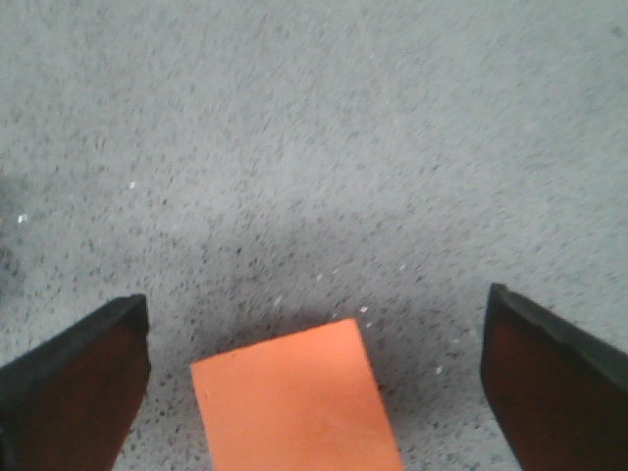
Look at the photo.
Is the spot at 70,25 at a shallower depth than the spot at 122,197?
no
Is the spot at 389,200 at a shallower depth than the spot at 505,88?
yes
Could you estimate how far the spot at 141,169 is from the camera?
10.0in
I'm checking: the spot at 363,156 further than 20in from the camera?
no
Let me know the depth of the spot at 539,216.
11.2in
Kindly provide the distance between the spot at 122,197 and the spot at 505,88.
9.9in
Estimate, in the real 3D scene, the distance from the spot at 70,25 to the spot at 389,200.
8.4in
